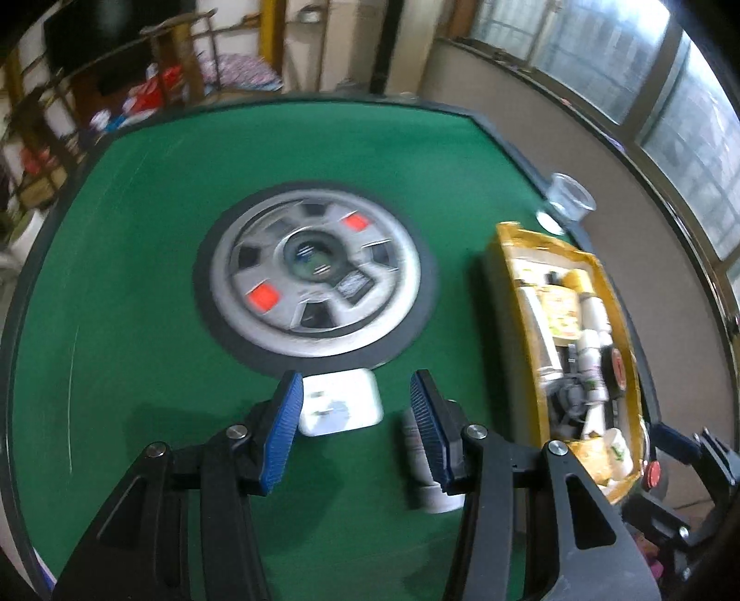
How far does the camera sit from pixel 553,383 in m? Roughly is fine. 0.20 metres.
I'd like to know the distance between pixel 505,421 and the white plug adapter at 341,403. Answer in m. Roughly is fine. 0.14 metres.
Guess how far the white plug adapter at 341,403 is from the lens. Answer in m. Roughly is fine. 0.17 metres.
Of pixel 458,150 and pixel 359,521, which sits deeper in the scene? Pixel 458,150.
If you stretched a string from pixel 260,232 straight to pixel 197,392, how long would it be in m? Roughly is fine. 0.16 metres.
